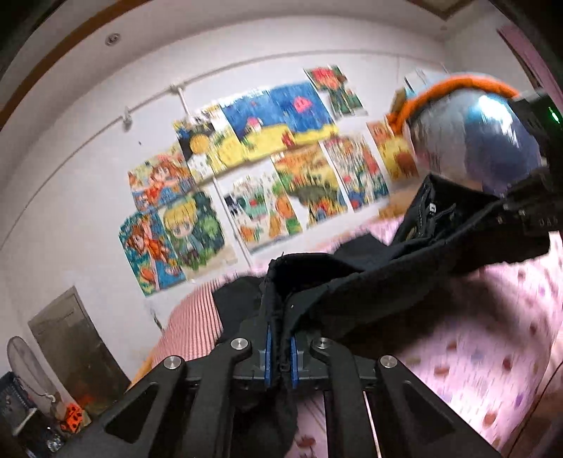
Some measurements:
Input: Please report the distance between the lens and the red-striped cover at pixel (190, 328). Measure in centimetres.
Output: 47.5
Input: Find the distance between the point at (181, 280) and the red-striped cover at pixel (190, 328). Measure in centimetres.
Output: 47.7
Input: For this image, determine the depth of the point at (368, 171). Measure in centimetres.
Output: 100.1
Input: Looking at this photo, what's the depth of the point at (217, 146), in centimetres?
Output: 86.8
